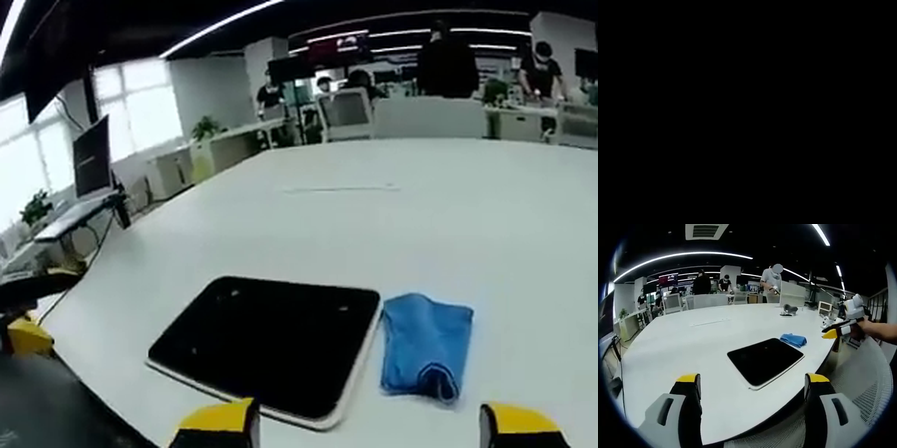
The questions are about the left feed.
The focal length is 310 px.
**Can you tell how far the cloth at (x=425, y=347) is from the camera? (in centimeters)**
19.4 cm

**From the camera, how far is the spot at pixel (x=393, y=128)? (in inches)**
46.7 in

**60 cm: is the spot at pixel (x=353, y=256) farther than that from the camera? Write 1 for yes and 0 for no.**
0

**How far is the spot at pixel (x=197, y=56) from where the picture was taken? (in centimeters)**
582.9 cm

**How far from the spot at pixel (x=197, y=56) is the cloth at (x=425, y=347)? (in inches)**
283.4 in

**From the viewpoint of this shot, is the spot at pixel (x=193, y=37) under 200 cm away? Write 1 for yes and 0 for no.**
0

